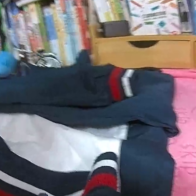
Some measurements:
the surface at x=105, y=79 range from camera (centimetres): 38.1
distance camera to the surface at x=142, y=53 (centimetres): 53.4
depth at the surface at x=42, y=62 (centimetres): 62.8
